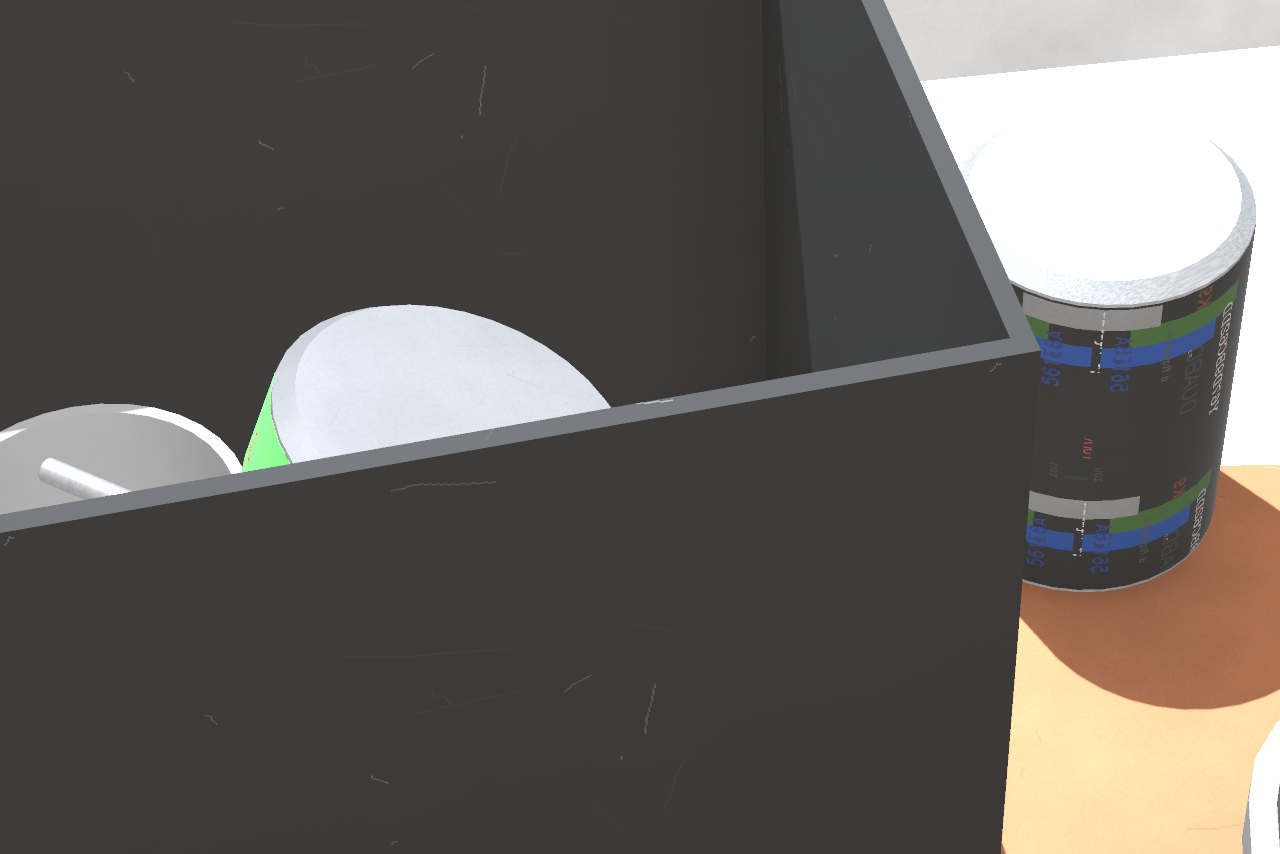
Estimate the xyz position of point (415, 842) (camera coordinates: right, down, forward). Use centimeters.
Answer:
(-4.4, 8.2, 55.9)

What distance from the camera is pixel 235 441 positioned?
2.444ft

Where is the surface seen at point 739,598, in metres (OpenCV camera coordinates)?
(0.018, 0.032, 0.528)

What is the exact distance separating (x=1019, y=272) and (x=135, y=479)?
0.218 m

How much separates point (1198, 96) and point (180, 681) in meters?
0.485

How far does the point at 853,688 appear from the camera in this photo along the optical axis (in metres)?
0.554

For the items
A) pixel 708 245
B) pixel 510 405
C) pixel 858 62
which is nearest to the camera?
pixel 858 62

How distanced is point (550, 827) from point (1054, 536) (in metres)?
0.215

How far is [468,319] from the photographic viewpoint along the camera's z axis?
651mm

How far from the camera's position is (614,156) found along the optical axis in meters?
0.704

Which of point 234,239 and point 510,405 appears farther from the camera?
point 234,239

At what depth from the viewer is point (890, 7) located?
116.9 centimetres

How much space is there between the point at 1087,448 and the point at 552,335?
0.141 meters

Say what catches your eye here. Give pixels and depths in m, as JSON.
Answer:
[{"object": "can", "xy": [1120, 330], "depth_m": 0.678}]

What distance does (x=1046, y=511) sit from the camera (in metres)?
0.726

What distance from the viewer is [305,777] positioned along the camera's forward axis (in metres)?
0.538

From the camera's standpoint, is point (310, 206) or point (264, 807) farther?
point (310, 206)

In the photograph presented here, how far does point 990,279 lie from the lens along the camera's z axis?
1.680 ft
